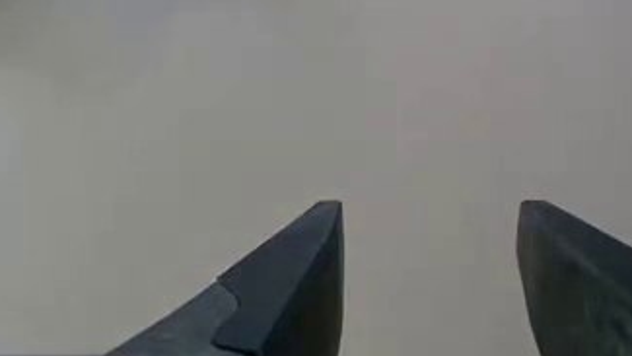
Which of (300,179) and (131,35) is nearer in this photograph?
(300,179)

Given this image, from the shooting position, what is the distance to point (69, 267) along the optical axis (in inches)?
10.56

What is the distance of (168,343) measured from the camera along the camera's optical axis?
0.06m

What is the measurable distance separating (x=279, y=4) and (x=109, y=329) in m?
0.17

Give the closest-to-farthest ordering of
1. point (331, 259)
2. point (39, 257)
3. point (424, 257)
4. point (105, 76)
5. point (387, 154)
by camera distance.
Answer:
point (331, 259)
point (424, 257)
point (387, 154)
point (39, 257)
point (105, 76)

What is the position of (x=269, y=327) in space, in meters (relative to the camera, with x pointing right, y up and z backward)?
(-0.005, -0.015, -0.066)

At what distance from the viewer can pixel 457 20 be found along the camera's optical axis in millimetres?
273

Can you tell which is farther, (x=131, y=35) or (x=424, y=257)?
(x=131, y=35)

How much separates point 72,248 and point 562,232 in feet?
0.76

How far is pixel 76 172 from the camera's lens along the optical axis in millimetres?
300

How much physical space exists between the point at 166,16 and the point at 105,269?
15.3 centimetres

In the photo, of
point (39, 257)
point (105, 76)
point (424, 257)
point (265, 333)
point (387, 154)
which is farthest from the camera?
point (105, 76)

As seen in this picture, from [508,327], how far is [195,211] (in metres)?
0.13

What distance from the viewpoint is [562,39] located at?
0.25 metres

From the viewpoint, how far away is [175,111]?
301mm

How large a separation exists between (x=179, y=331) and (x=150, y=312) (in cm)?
18.5

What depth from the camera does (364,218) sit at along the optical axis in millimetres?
233

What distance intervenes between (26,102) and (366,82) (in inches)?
7.51

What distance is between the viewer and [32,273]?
0.899 feet

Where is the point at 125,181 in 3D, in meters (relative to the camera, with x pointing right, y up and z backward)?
(-0.083, -0.001, -0.286)

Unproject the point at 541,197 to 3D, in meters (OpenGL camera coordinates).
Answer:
(0.078, -0.007, -0.213)

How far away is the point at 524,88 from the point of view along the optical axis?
24.1cm

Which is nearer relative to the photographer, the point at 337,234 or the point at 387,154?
the point at 337,234
